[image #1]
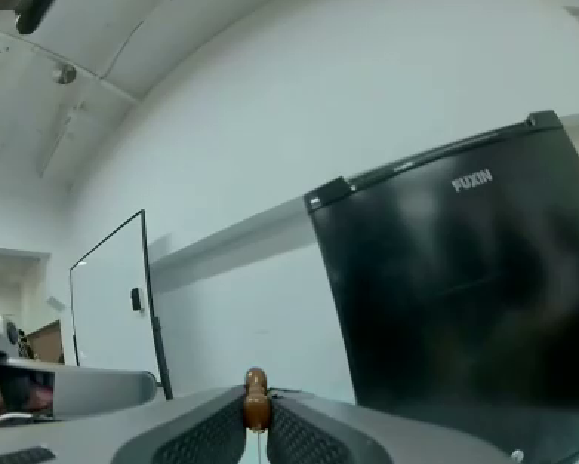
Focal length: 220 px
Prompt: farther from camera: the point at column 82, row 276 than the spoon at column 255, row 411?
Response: yes

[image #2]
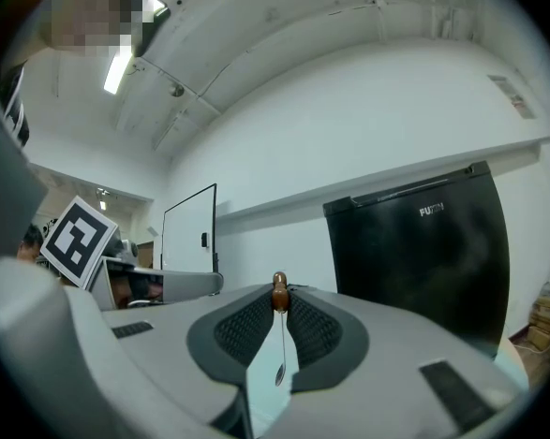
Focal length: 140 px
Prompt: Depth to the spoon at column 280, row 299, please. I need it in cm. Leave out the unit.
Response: 9.5

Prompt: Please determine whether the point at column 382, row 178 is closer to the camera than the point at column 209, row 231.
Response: yes

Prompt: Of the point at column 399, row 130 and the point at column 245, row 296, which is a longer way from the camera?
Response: point at column 399, row 130

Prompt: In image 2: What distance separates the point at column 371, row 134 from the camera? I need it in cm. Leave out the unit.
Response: 66.8

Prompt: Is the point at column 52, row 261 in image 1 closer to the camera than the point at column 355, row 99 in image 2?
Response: no

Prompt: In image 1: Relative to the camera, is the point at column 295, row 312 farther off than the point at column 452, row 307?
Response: yes

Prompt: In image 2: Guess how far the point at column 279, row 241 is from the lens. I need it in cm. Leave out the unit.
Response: 106.2

